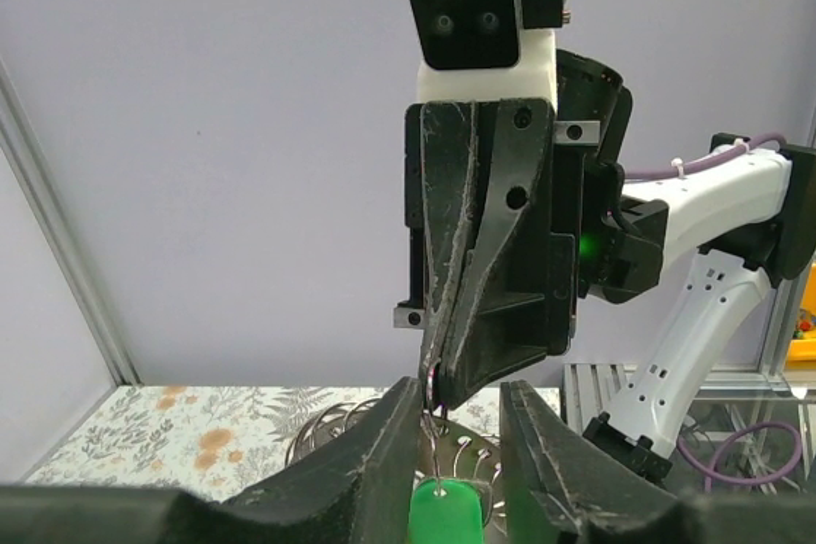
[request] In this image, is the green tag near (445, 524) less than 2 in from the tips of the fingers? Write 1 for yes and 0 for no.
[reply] 1
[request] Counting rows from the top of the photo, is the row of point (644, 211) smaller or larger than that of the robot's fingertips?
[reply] smaller
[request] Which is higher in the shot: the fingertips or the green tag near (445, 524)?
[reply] the fingertips
